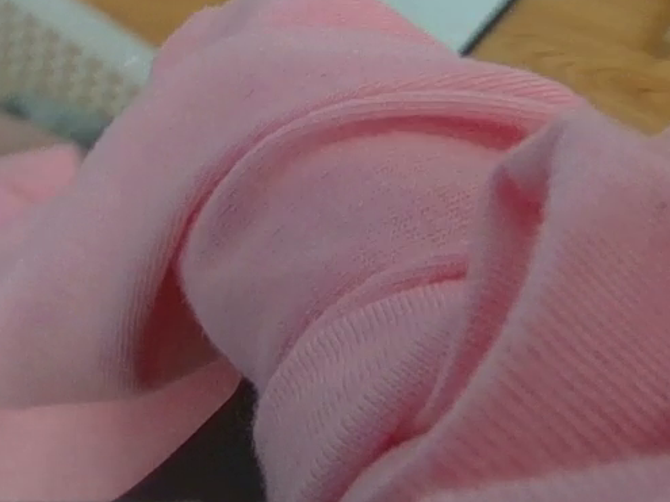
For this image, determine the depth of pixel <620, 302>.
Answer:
Depth: 6.8 cm.
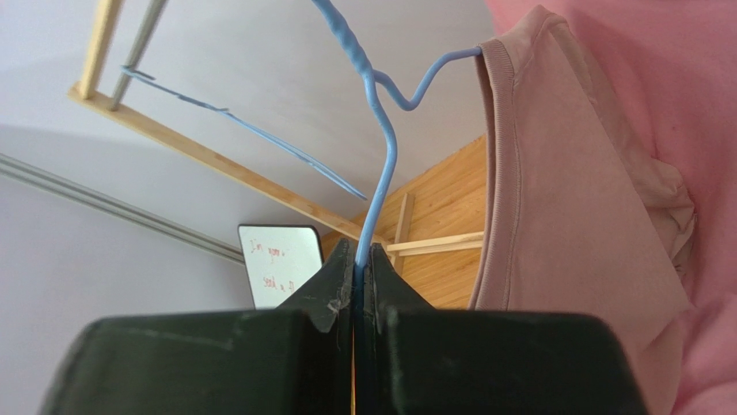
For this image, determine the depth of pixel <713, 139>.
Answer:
Depth: 26.7 cm.
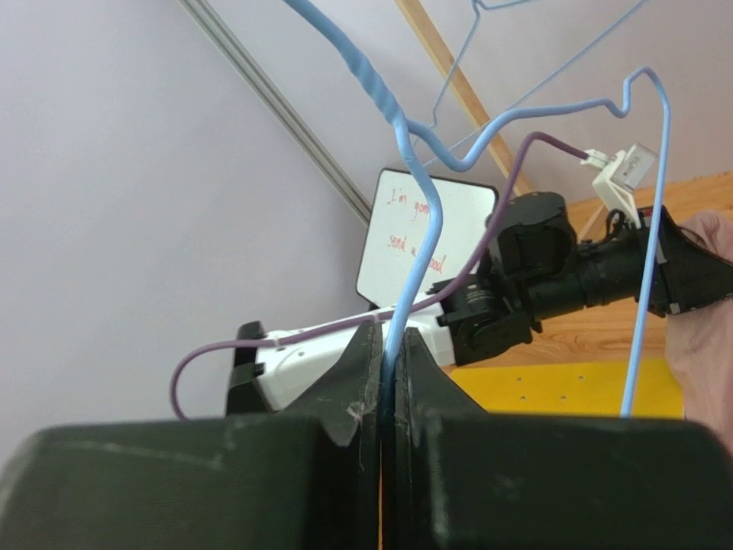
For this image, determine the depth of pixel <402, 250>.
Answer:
Depth: 101.8 cm.
